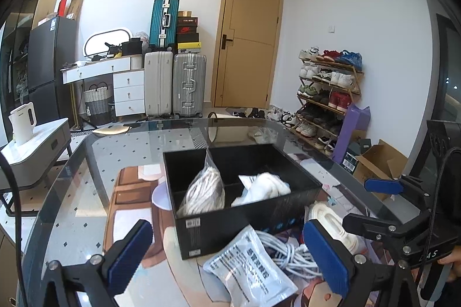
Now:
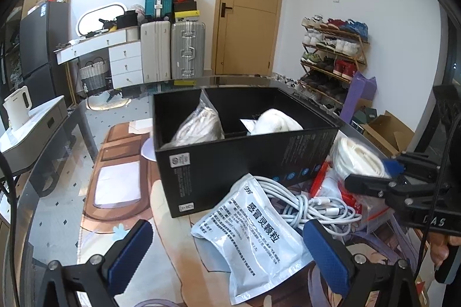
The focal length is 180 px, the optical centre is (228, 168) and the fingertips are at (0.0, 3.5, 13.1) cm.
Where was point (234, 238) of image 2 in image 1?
[235, 274]
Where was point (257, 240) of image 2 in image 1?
[253, 276]
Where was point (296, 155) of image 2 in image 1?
[283, 211]
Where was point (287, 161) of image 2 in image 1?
[275, 216]
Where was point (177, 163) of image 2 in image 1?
[190, 225]
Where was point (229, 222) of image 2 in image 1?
[232, 262]
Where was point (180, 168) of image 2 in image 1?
[193, 228]
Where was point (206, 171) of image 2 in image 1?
[212, 228]
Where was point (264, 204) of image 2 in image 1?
[259, 250]
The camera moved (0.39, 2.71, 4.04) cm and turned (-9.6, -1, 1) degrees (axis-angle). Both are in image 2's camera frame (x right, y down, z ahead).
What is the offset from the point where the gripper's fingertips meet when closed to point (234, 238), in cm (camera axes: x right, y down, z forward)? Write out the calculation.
In image 1: (235, 274)
Lens distortion: too large to triangulate
Estimated depth ~ 11.7 cm
Right of the camera ~ 0.4 cm
Down from the camera ~ 4.8 cm
Offset = (right, down, depth) - fingertips = (0.4, 4.8, 11.7) - (0.0, 3.5, 13.1) = (0.4, 1.3, -1.4) cm
Between the fingers? yes
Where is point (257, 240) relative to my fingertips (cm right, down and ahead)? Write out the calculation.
In image 1: (253, 276)
Lens distortion: too large to triangulate
Estimated depth ~ 11.6 cm
Right of the camera ~ 2.0 cm
Down from the camera ~ 5.0 cm
Offset = (right, down, depth) - fingertips = (2.0, 5.0, 11.6) - (0.0, 3.5, 13.1) = (2.0, 1.5, -1.5) cm
Between the fingers? maybe
